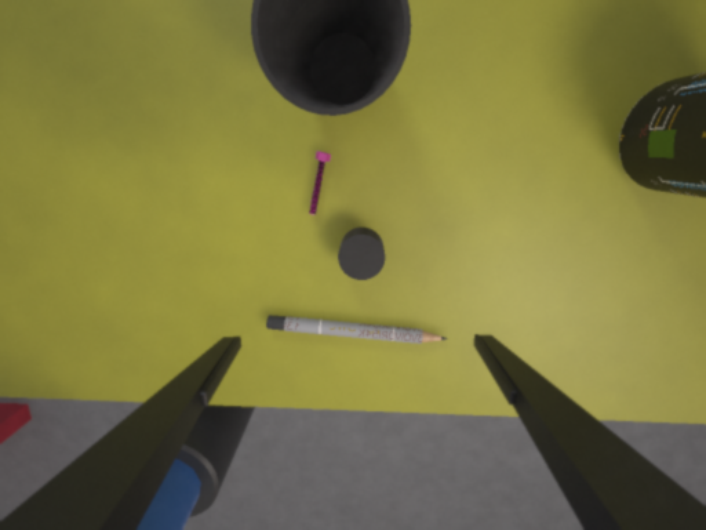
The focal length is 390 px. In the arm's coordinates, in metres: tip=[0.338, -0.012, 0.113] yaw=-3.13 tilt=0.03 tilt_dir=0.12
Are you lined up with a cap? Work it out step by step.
Cap: pixel (361, 254)
Where the gripper would land: (361, 261)
Gap right in the image: about 0.001 m
Gap up in the image: about 0.004 m
Image right, in the arm's axes = (cos(yaw), sin(yaw)) = (cos(-3.13), sin(-3.13)) = (-1.000, -0.012)
Image up, in the arm's axes = (-sin(yaw), cos(yaw)) = (0.012, -1.000)
Move = gap right * image right + gap up * image up = 0.001 * (-1.000, -0.012) + 0.004 * (0.012, -1.000) = (-0.001, -0.004) m
Goal = tip + move = (0.338, -0.012) + (-0.001, -0.004) = (0.337, -0.016) m
Length of the move = sqrt((-0.001)^2 + (-0.004)^2) = 0.004 m
Lined up (within 0.02 m)? 0.004 < 0.02, so yes
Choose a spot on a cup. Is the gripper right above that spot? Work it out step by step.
Cup: pixel (331, 50)
Where the gripper would land: (361, 261)
Gap right in the image: about -0.018 m
Gap up in the image: about 0.139 m
Image right, in the arm's axes = (cos(yaw), sin(yaw)) = (cos(-3.13), sin(-3.13)) = (-1.000, -0.012)
Image up, in the arm's axes = (-sin(yaw), cos(yaw)) = (0.012, -1.000)
Move = gap right * image right + gap up * image up = -0.018 * (-1.000, -0.012) + 0.139 * (0.012, -1.000) = (0.020, -0.139) m
Goal = tip + move = (0.338, -0.012) + (0.020, -0.139) = (0.358, -0.151) m
Length of the move = sqrt(0.020^2 + (-0.139)^2) = 0.140 m
Lined up (within 0.02 m)? 0.140 >= 0.02, so no
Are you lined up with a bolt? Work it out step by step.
Bolt: pixel (319, 180)
Where the gripper would land: (361, 261)
Gap right in the image: about -0.030 m
Gap up in the image: about 0.054 m
Image right, in the arm's axes = (cos(yaw), sin(yaw)) = (cos(-3.13), sin(-3.13)) = (-1.000, -0.012)
Image up, in the arm's axes = (-sin(yaw), cos(yaw)) = (0.012, -1.000)
Move = gap right * image right + gap up * image up = -0.030 * (-1.000, -0.012) + 0.054 * (0.012, -1.000) = (0.031, -0.054) m
Goal = tip + move = (0.338, -0.012) + (0.031, -0.054) = (0.369, -0.066) m
Length of the move = sqrt(0.031^2 + (-0.054)^2) = 0.062 m
Lined up (within 0.02 m)? 0.062 >= 0.02, so no
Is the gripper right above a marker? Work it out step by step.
Marker: pixel (350, 329)
Where the gripper would land: (361, 261)
Gap right in the image: about -0.009 m
Gap up in the image: about -0.062 m
Image right, in the arm's axes = (cos(yaw), sin(yaw)) = (cos(-3.13), sin(-3.13)) = (-1.000, -0.012)
Image up, in the arm's axes = (-sin(yaw), cos(yaw)) = (0.012, -1.000)
Move = gap right * image right + gap up * image up = -0.009 * (-1.000, -0.012) + (-0.062) * (0.012, -1.000) = (0.008, 0.062) m
Goal = tip + move = (0.338, -0.012) + (0.008, 0.062) = (0.346, 0.050) m
Length of the move = sqrt(0.008^2 + 0.062^2) = 0.063 m
Lined up (within 0.02 m)? 0.063 >= 0.02, so no
